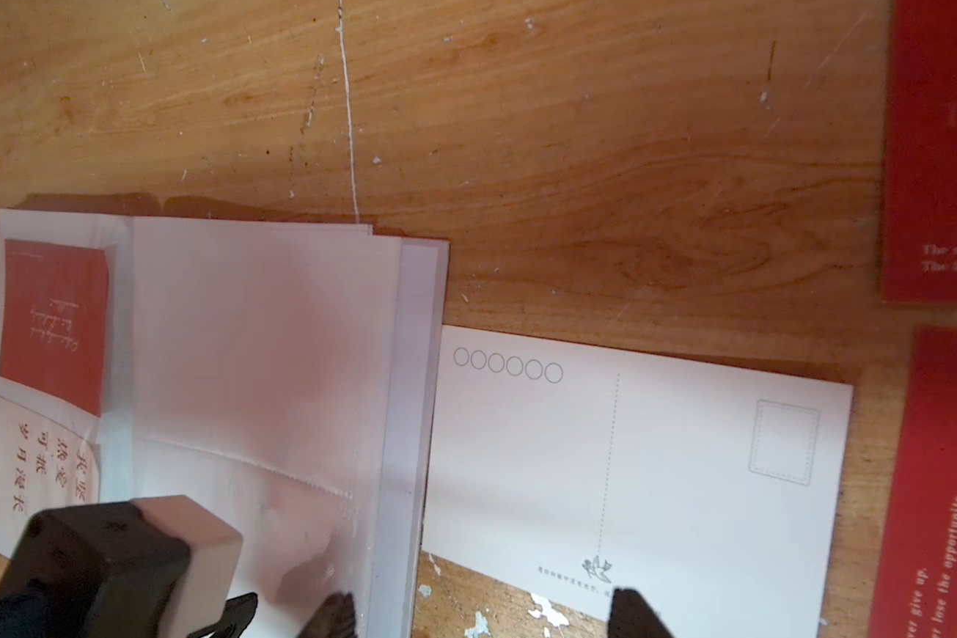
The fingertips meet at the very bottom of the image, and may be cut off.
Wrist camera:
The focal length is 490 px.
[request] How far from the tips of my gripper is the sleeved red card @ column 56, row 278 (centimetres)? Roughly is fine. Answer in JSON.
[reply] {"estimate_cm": 37}
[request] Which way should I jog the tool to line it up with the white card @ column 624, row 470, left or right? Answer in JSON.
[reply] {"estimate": "right"}
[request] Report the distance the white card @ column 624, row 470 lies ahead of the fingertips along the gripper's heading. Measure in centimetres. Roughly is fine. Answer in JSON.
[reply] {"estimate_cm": 8}
